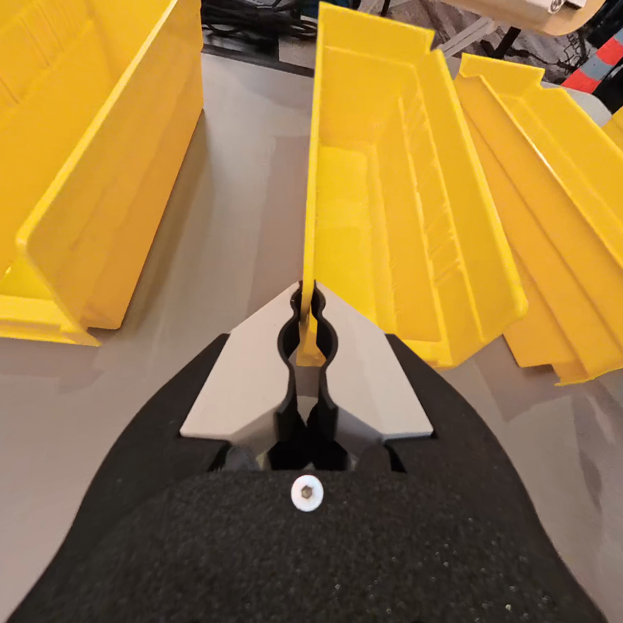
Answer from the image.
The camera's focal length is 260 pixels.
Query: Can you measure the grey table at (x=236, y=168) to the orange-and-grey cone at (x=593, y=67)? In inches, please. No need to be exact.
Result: roughly 78 inches
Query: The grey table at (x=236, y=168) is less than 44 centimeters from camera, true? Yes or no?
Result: yes
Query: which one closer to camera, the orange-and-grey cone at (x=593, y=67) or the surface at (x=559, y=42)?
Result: the orange-and-grey cone at (x=593, y=67)
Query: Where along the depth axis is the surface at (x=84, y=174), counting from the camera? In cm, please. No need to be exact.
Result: roughly 11 centimeters
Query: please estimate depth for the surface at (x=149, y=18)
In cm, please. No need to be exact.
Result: roughly 23 centimeters
